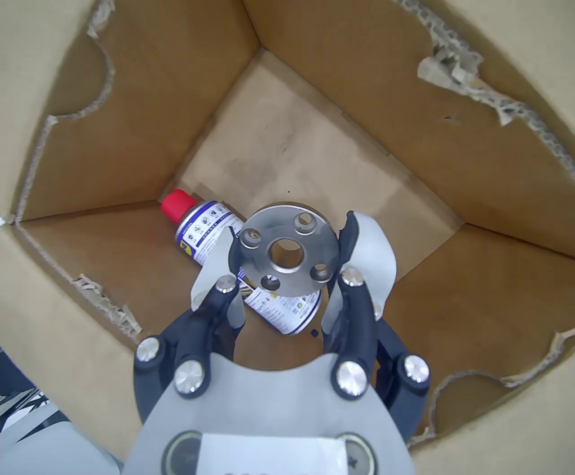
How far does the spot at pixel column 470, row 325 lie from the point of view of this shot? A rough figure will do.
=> approx. 15 centimetres
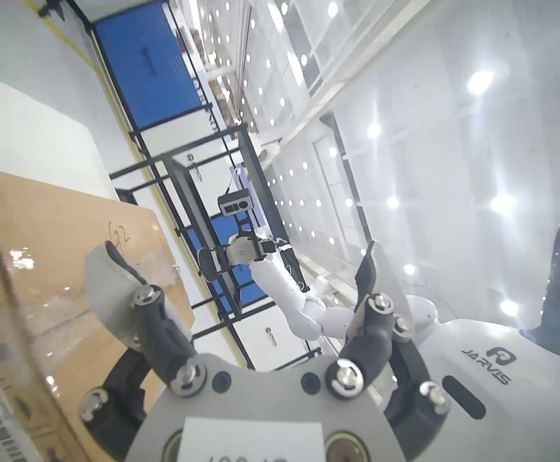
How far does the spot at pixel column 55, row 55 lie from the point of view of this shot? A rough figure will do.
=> approx. 157 centimetres
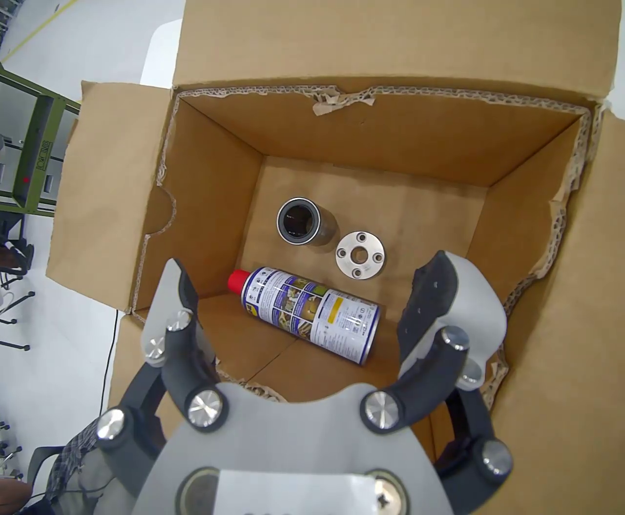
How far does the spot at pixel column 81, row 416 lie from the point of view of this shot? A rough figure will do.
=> approx. 162 centimetres
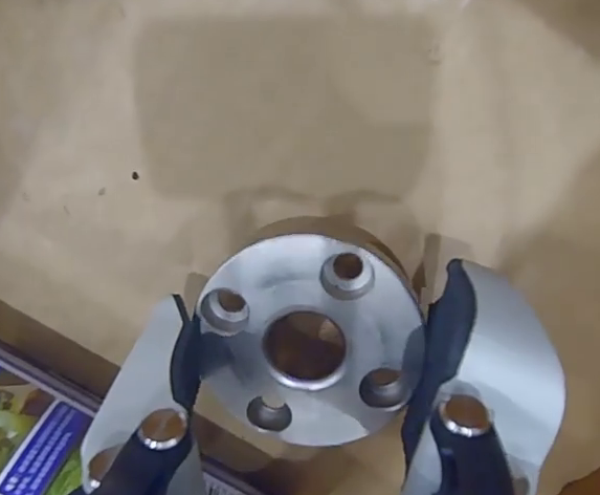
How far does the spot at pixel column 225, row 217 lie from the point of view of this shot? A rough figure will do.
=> approx. 13 centimetres
